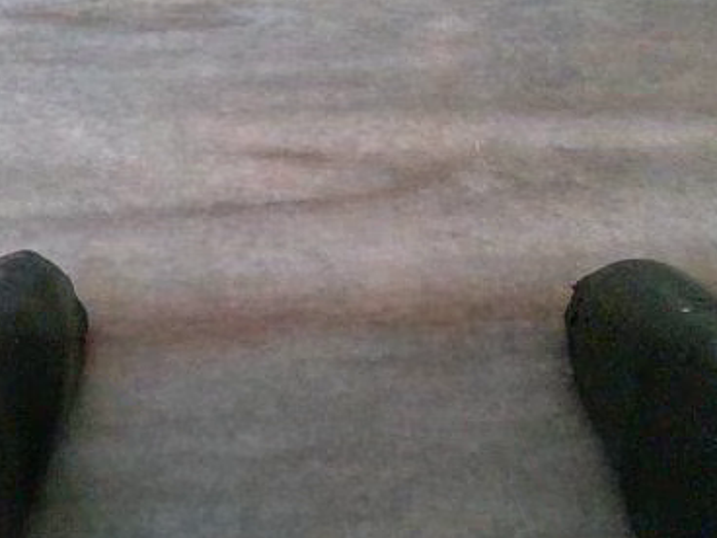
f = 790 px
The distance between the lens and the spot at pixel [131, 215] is 10.9 cm.
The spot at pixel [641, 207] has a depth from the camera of 12.1 cm.
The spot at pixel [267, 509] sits 8.6 cm from the camera.
